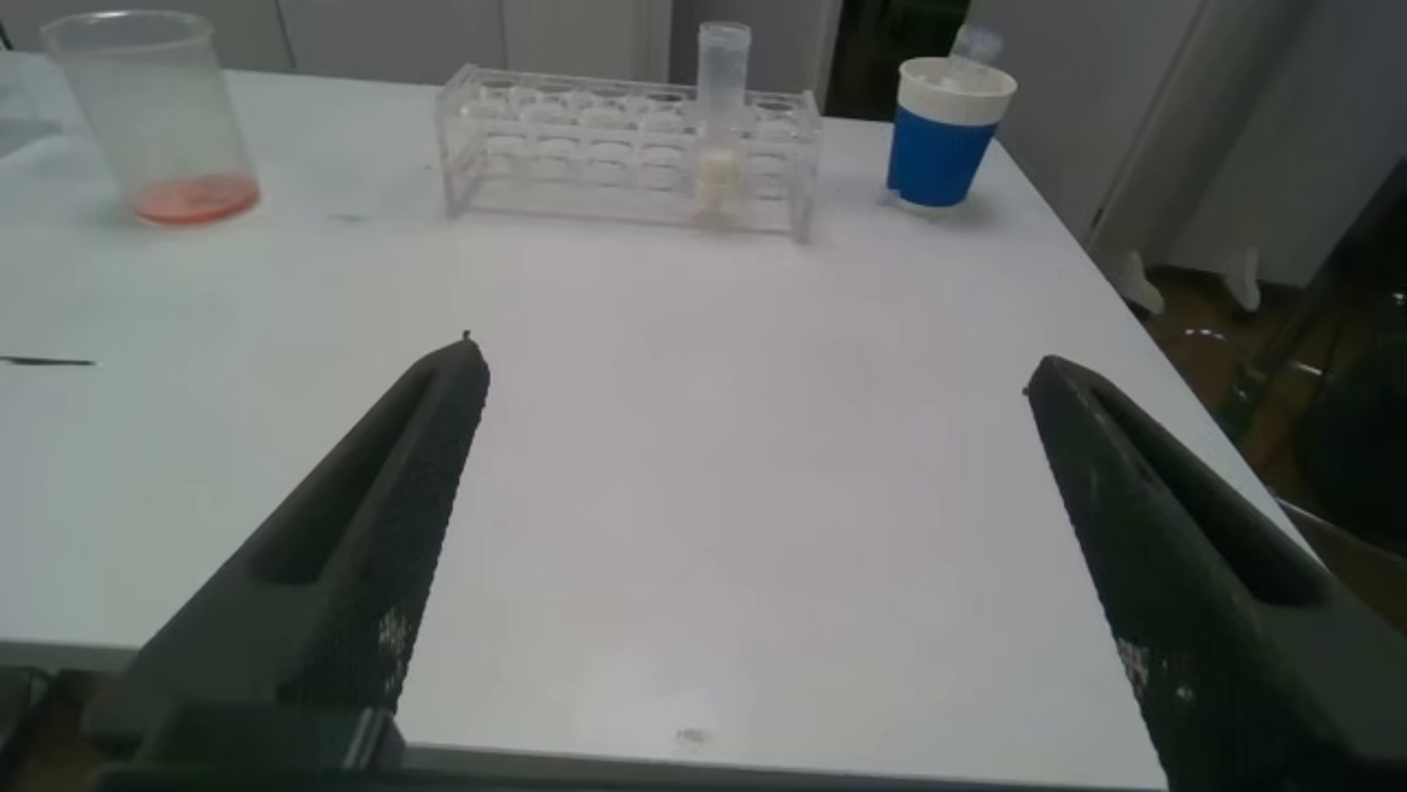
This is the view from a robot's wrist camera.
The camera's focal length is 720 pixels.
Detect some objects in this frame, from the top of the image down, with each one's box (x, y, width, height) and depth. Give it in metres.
1. clear plastic beaker: [42, 11, 217, 213], 0.384 m
2. clear plastic test tube: [697, 22, 55, 189], 0.429 m
3. clear plastic test tube: [941, 22, 61, 70], 0.489 m
4. blue paper cup: [886, 57, 130, 154], 0.472 m
5. clear test tube rack: [435, 64, 387, 178], 0.482 m

